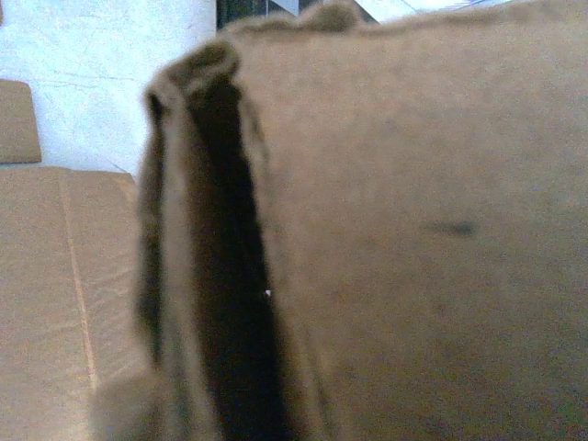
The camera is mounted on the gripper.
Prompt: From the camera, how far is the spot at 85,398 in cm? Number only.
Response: 21.6

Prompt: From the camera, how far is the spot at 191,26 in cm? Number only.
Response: 27.7

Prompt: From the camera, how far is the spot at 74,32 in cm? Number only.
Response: 21.3

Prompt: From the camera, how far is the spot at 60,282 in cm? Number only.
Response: 20.7

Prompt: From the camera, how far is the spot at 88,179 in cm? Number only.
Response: 21.1

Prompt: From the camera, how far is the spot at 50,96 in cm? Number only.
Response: 20.4

